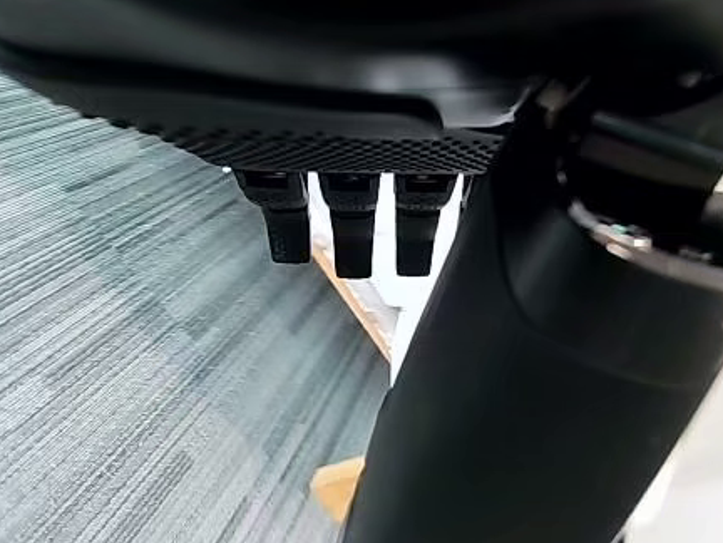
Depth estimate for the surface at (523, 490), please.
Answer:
Estimated at 6.6cm.
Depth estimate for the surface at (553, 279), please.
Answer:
Estimated at 5.6cm.
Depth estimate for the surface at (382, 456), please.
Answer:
Estimated at 8.1cm.
